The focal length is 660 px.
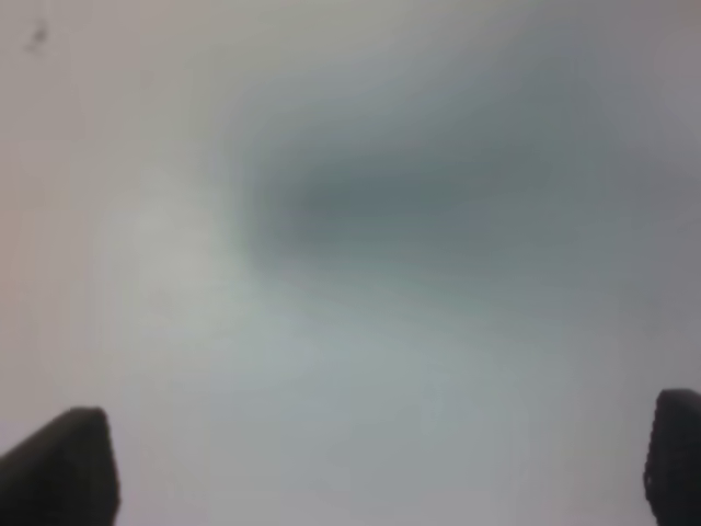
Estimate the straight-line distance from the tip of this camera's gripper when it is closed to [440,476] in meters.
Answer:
0.111

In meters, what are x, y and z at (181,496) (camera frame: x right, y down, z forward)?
(-0.056, 0.078, 0.225)

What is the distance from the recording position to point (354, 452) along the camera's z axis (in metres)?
0.220

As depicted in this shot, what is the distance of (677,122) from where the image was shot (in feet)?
0.647

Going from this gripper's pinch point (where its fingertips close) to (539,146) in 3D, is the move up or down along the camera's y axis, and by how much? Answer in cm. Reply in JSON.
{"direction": "up", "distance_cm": 6.7}

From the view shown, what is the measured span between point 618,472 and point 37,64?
222 millimetres

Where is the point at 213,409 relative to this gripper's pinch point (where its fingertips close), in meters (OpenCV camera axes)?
(-0.049, 0.016, 0.099)

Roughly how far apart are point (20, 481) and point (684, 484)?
10.1cm

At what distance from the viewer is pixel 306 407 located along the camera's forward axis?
0.218 m

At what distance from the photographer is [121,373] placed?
0.218 meters

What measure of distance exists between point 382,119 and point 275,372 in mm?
88

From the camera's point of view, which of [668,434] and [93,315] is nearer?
[668,434]

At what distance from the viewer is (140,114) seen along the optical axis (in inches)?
7.90

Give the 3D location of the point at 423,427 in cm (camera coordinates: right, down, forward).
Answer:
(2.5, 5.3, 21.7)

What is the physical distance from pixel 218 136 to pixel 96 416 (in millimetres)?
109

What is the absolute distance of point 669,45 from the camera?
0.194 metres

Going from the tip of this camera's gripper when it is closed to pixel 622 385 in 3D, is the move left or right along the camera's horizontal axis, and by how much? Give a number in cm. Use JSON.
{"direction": "right", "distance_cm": 8.3}

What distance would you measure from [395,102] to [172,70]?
2.64 inches

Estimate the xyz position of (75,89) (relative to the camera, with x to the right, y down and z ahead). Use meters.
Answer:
(-0.082, -0.053, 0.199)

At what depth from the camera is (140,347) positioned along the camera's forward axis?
21.6cm

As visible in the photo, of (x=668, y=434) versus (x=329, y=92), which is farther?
(x=329, y=92)

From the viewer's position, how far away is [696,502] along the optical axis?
0.344ft

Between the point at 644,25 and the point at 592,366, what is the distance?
10.4 centimetres

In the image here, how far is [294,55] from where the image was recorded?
0.196 meters
